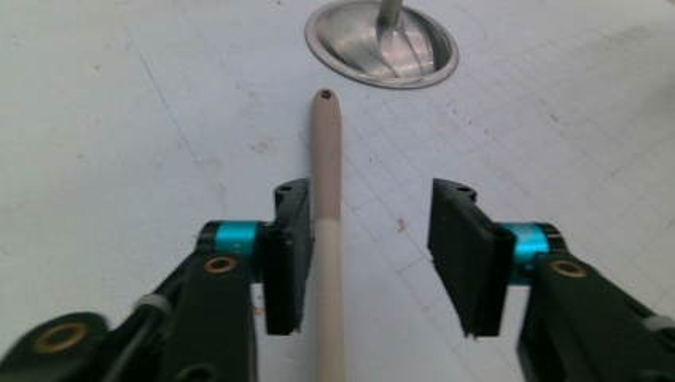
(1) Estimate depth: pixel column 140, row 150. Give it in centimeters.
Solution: 22.3 cm
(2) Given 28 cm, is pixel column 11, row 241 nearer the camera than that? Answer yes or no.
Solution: yes
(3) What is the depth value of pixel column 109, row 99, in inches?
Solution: 9.7 in
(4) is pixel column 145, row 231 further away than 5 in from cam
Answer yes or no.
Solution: yes
